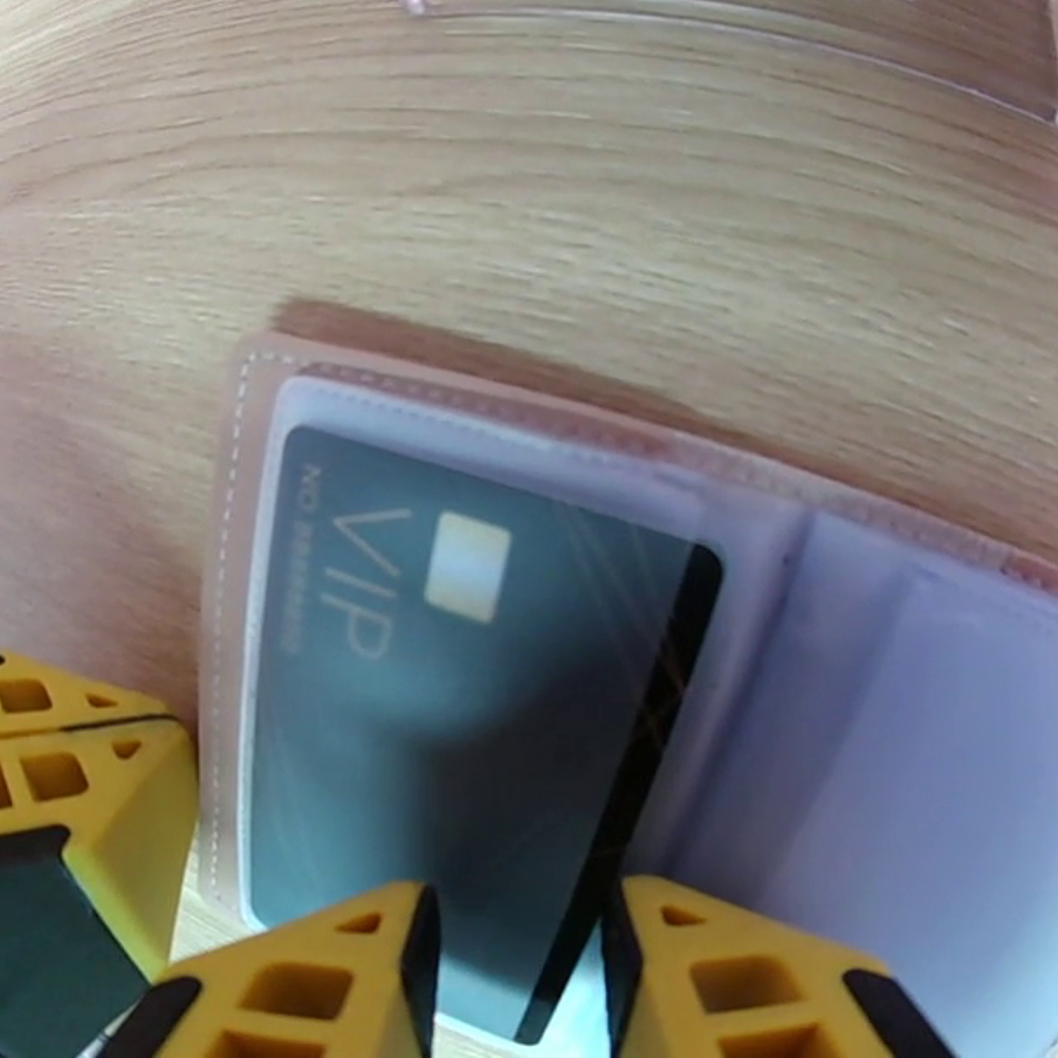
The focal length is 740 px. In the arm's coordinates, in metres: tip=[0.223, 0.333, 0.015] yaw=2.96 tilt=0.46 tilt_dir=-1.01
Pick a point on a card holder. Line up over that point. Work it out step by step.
Card holder: pixel (906, 697)
Where the gripper would land: (531, 906)
Gap right in the image ~ 0.045 m
Gap up in the image ~ 0.032 m
Image right, in the arm's axes = (cos(yaw), sin(yaw)) = (cos(2.96), sin(2.96)) = (-0.984, 0.181)
Image up, in the arm's axes = (-sin(yaw), cos(yaw)) = (-0.181, -0.984)
Move = gap right * image right + gap up * image up = 0.045 * (-0.984, 0.181) + 0.032 * (-0.181, -0.984) = (-0.050, -0.023) m
New position = tip + move = (0.223, 0.333) + (-0.050, -0.023) = (0.173, 0.310) m
Length of the move = sqrt((-0.050)**2 + (-0.023)**2) = 0.055 m
Lined up already (within 0.02 m)? 0.055 >= 0.02, so no
